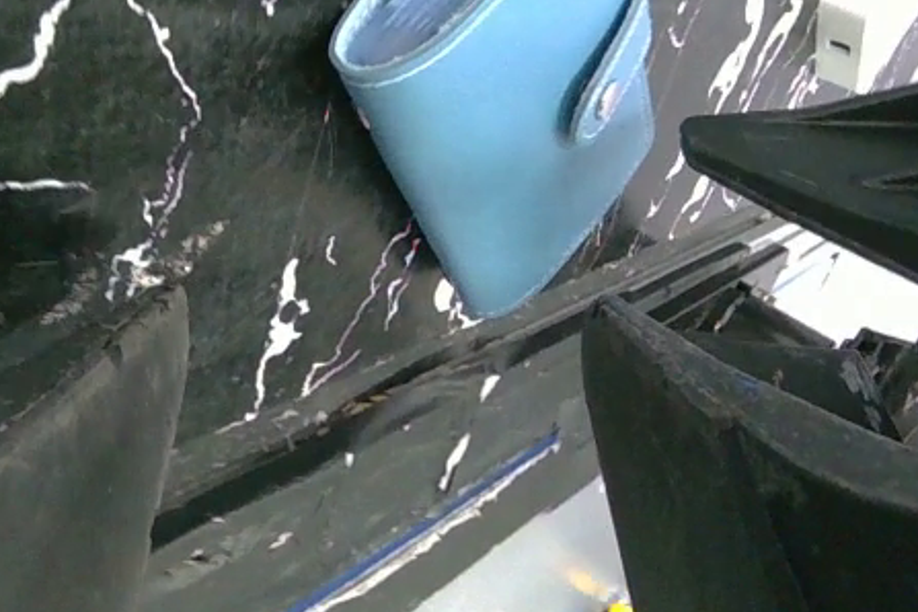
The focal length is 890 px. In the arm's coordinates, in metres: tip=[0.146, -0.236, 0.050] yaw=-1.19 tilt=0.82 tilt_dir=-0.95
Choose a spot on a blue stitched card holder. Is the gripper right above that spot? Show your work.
Blue stitched card holder: pixel (491, 37)
Where the gripper would land: (231, 204)
Gap right in the picture ≈ 0.048 m
Gap up in the picture ≈ 0.026 m
Picture right, in the arm's axes = (cos(yaw), sin(yaw)) = (cos(-1.19), sin(-1.19)) = (0.372, -0.928)
Picture up, in the arm's axes = (-sin(yaw), cos(yaw)) = (0.928, 0.372)
Move = gap right × picture right + gap up × picture up = 0.048 × (0.372, -0.928) + 0.026 × (0.928, 0.372) = (0.042, -0.035) m
Goal = tip + move = (0.146, -0.236) + (0.042, -0.035) = (0.188, -0.271) m
Length of the move = √(0.042² + (-0.035)²) = 0.055 m
Lined up (within 0.02 m)? 0.055 ≥ 0.02, so no
